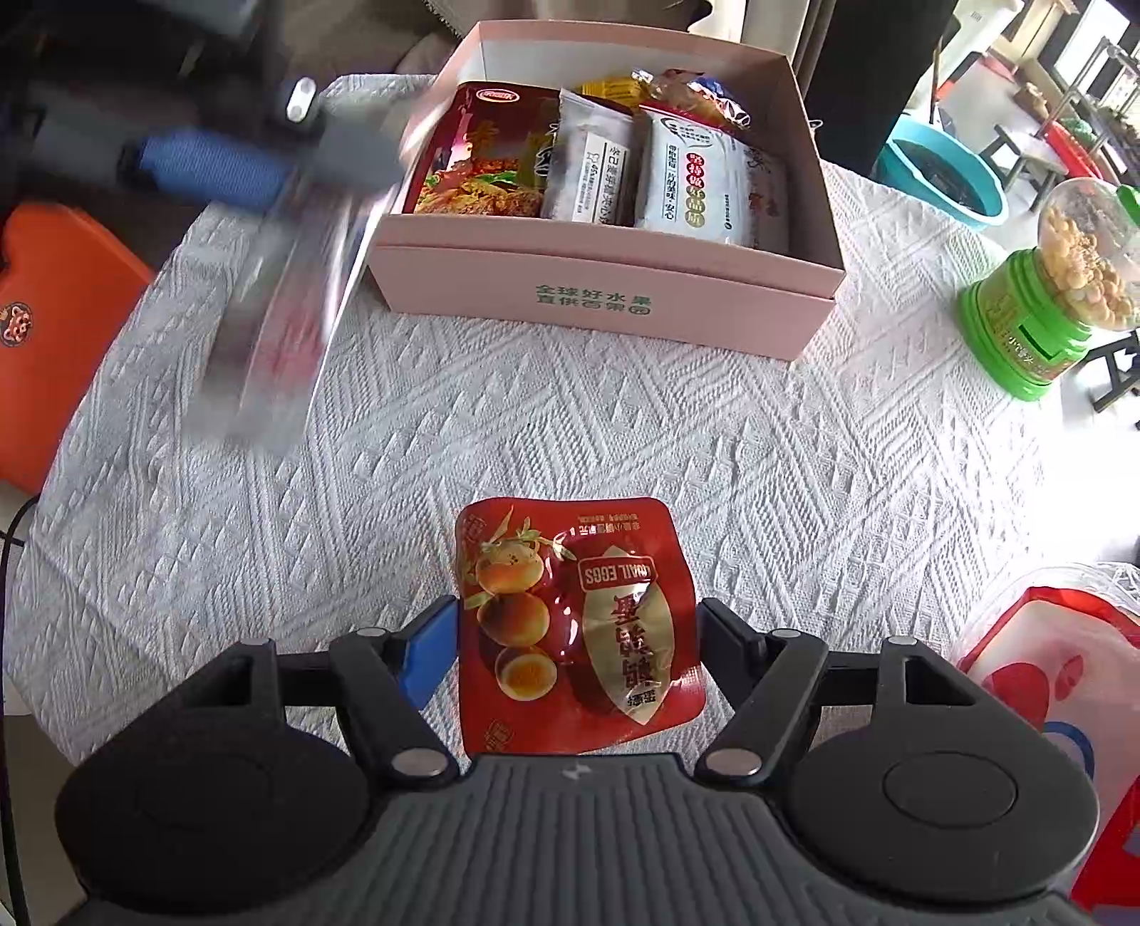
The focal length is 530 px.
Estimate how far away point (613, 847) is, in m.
0.044
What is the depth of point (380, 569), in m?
0.208
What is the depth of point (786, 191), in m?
0.225
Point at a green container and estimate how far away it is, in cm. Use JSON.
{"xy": [1015, 326], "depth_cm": 21.3}
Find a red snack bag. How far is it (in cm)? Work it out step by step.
Location: (579, 654)
Edges: (460, 626), (695, 622)
Apparent size = √((695 - 460)² + (626 - 622)²) = 235 px
Real size ≈ 5.7 cm
Depth = focal length · real size / apparent size = 530 · 5.7 / 235 = 12.9 cm
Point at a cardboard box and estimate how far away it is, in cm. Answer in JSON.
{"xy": [690, 290], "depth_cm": 20.0}
